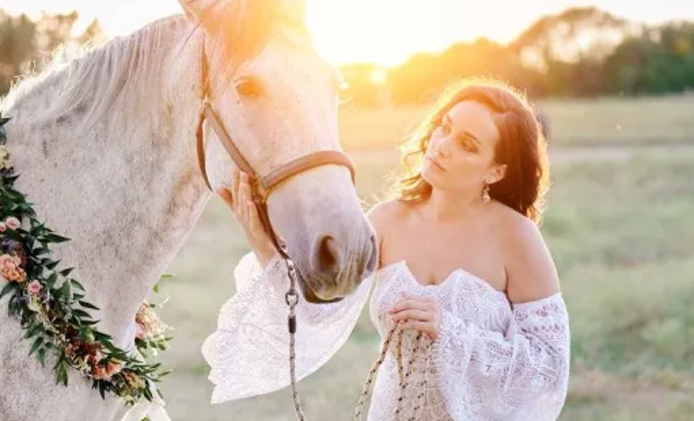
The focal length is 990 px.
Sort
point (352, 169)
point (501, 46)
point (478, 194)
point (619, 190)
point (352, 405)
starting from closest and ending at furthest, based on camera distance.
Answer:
1. point (352, 169)
2. point (478, 194)
3. point (352, 405)
4. point (619, 190)
5. point (501, 46)

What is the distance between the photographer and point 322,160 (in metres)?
2.49

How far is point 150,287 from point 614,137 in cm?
2340

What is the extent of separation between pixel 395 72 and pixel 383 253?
991 inches

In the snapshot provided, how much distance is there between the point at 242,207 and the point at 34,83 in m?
0.81

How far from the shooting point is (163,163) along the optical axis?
2846 millimetres

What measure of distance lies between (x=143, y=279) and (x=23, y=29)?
6.15 m

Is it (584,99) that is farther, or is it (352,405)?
(584,99)

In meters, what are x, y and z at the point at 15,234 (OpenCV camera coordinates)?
(-0.91, 0.07, 2.72)

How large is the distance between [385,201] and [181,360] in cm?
524

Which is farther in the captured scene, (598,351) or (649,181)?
(649,181)

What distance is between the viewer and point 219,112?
8.68 ft

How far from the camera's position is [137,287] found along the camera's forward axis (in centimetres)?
291

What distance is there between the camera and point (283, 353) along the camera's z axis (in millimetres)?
3131

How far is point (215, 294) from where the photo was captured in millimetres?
10517

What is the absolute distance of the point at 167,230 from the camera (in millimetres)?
2891

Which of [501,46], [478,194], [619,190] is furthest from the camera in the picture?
[501,46]

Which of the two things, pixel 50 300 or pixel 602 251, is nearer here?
pixel 50 300

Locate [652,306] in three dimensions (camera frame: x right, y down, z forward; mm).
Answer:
(2750, 862, 8865)

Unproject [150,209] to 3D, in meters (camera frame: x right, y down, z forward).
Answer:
(-0.57, 0.00, 2.86)

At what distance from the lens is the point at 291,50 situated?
8.52 ft

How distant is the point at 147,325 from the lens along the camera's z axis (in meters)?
3.25

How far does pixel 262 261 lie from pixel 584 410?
4.42 metres
